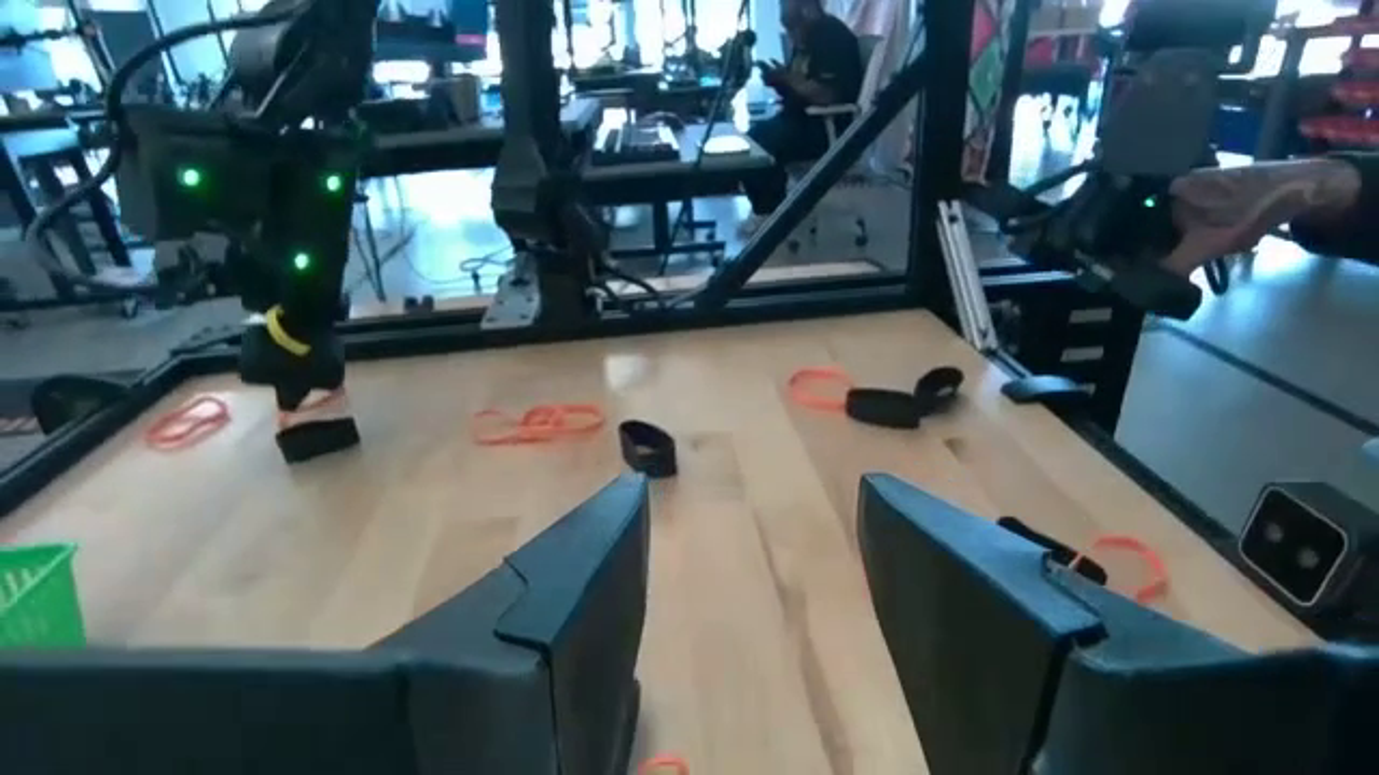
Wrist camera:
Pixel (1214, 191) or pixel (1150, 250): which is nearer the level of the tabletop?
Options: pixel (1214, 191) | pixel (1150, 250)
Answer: pixel (1150, 250)
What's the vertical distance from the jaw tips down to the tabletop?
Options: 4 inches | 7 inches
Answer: 7 inches
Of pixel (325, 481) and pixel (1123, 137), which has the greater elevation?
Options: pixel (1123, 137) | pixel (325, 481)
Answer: pixel (1123, 137)
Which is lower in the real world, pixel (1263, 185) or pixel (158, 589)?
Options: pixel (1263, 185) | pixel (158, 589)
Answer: pixel (158, 589)
